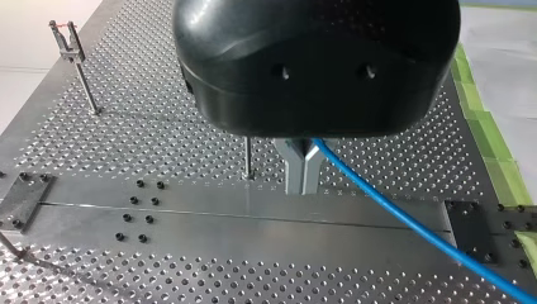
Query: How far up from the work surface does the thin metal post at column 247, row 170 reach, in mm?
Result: Around 54 millimeters
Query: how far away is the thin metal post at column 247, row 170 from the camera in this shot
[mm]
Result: Around 584 millimeters
